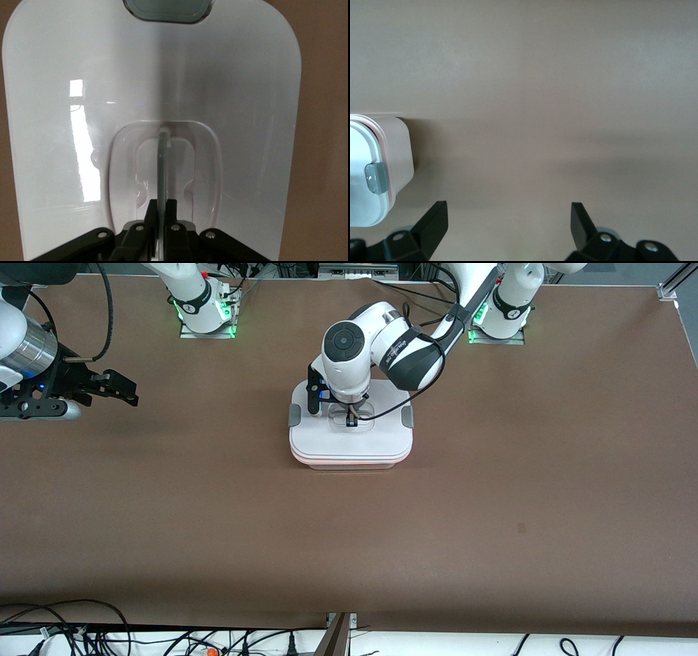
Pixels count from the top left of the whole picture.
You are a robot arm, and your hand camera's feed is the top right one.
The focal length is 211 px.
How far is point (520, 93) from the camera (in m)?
0.549
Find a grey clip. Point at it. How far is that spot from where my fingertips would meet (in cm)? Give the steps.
Where the fingertips would meet: pixel (511, 208), depth: about 16.4 cm
Grey clip: pixel (376, 178), depth: about 43.6 cm
Forward = object depth - fingertip depth = 43.6 - 16.4 = 27.2 cm
Right of the fingertips: about -30.0 cm
Down from the fingertips: about 3.9 cm
Straight-line distance = sqrt(forward^2 + right^2 + down^2) = sqrt(27.2^2 + (-30.0)^2 + 3.9^2) = 40.7 cm
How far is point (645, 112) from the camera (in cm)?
54.9
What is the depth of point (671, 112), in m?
0.547
